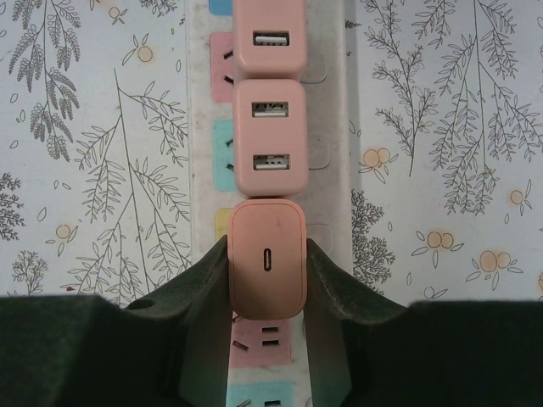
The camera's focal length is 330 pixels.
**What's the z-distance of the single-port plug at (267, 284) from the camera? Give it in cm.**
12 centimetres

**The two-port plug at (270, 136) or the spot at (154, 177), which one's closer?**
the two-port plug at (270, 136)

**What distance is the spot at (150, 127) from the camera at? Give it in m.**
0.18 metres

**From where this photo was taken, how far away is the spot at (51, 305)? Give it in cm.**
3 centimetres

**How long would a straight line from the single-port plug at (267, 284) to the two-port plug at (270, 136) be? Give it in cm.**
5 centimetres

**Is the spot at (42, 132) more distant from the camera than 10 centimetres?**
yes

